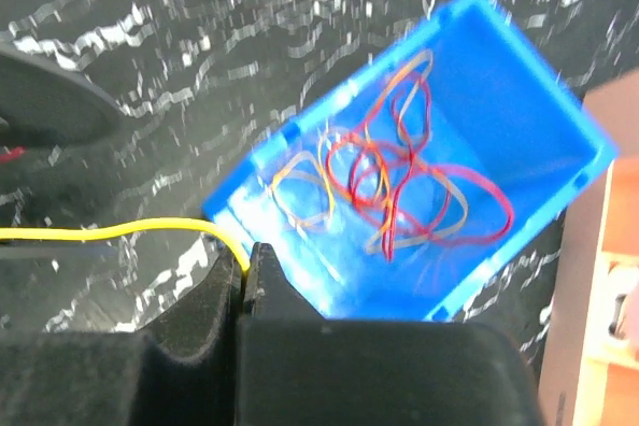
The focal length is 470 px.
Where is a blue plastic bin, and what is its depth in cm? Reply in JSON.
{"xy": [514, 128], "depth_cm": 35.8}
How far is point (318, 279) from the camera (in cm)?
38.0
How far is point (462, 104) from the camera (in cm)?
38.8
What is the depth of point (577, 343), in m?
0.37
